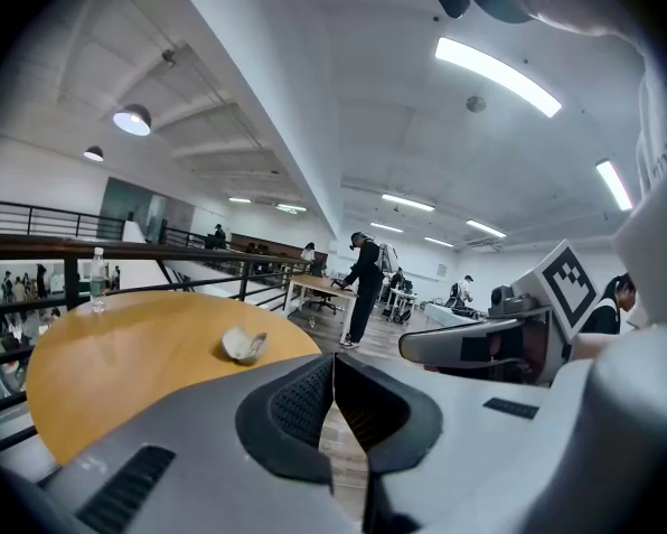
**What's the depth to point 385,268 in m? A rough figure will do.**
2.3 m

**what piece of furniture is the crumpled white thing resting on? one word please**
table

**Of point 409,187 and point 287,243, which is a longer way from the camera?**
Point 287,243

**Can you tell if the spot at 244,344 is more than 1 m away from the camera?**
Nope

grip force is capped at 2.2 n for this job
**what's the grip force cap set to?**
the grip force is capped at 2.2 n.

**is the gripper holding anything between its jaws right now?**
no, it's empty

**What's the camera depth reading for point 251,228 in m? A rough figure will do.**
6.2 m

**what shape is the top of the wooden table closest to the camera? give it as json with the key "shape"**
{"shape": "round"}

